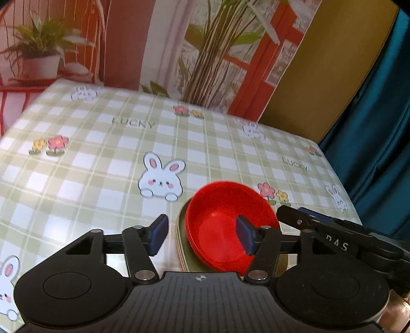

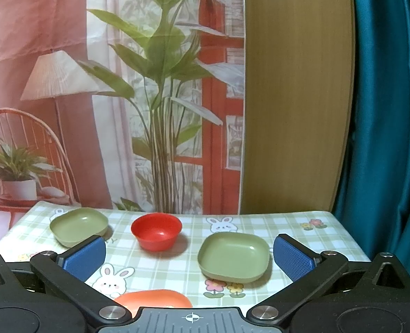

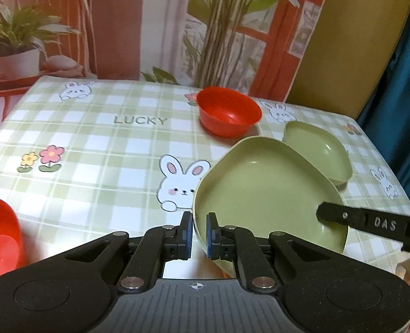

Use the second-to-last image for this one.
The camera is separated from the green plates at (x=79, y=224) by sixty-three centimetres.
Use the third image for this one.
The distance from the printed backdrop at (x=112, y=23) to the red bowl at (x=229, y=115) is thirty-one centimetres.
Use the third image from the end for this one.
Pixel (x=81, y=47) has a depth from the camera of thirty-five centimetres.
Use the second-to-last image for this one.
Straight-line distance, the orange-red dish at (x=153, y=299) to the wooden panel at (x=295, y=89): sixty centimetres.
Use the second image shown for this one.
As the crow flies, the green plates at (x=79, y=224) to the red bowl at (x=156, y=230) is twenty-two centimetres.
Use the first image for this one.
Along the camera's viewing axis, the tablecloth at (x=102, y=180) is twenty-five centimetres out.
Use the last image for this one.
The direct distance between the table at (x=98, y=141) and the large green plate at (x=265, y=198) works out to twenty-five centimetres.
